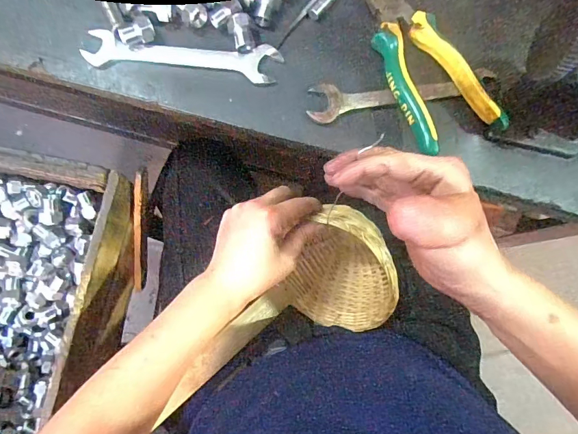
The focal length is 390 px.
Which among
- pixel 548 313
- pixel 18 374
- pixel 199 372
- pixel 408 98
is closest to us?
pixel 548 313

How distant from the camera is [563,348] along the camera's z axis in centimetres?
25.5

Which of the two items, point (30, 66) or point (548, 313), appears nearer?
point (548, 313)

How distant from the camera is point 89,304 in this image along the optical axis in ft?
1.291

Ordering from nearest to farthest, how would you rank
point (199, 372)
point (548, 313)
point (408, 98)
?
point (548, 313) < point (408, 98) < point (199, 372)

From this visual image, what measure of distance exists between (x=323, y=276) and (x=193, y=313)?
19.8 cm

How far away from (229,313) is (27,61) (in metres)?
0.302

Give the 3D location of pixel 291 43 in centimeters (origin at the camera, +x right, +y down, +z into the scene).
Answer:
(0.2, -16.5, 37.7)

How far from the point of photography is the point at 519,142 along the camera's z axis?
0.378 metres

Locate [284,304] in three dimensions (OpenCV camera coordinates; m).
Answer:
(-0.005, 0.100, 0.453)

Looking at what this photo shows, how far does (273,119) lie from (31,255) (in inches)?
12.32

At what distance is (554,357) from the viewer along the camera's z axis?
26.2 centimetres

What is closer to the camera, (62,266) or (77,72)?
(77,72)

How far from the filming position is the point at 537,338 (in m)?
0.258

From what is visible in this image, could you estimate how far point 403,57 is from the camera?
1.183 ft

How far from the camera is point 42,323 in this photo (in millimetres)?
428

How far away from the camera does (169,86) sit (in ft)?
1.208

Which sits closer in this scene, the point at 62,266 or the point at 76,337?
the point at 76,337

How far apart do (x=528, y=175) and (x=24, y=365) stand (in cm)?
58.9

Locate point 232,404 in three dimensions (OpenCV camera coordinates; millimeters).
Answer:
(-54, 177, 370)

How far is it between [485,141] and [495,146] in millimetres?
11

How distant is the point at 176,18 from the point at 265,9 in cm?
8.2

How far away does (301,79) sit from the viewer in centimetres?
37.1
